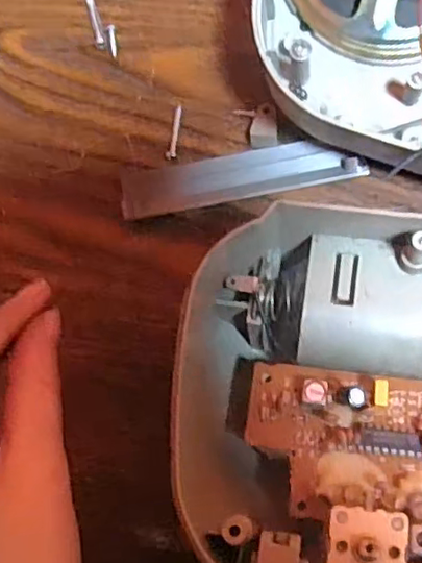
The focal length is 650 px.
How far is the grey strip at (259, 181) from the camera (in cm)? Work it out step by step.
Edge pixels: (121, 208), (366, 164)
True span ≈ 9.1 cm
Span in the image = √((366 - 121)² + (208 - 164)²) = 249 px
Distance = focal length × true span / span in the image = 650 × 9.1 / 249 = 23.8 cm
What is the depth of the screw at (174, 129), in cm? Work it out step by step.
Edge pixels: (178, 104), (170, 161)
True span ≈ 2.1 cm
Span in the image = √((178 - 170)² + (161 - 104)²) = 58 px
Distance = focal length × true span / span in the image = 650 × 2.1 / 58 = 23.5 cm
